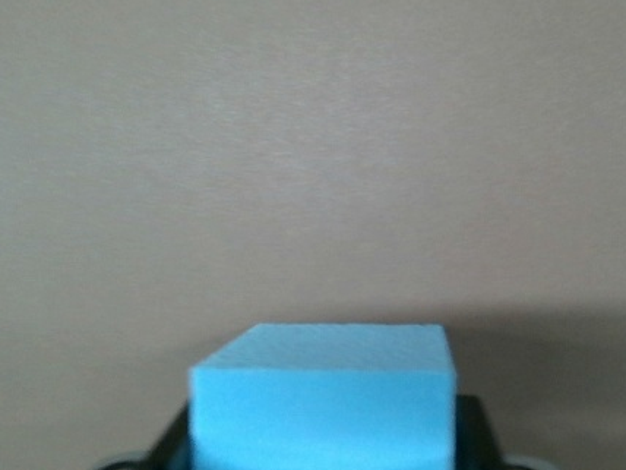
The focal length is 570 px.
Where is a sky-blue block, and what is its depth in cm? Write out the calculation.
Location: (323, 423)
Edges: (192, 442), (454, 442)
Size in pixels = 454 - 192 = 262 px
True size ~ 5.7 cm
Depth = focal length * true size / size in pixels = 570 * 5.7 / 262 = 12.4 cm
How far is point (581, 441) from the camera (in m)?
0.177
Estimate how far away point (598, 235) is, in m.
0.179
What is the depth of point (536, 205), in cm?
18.1
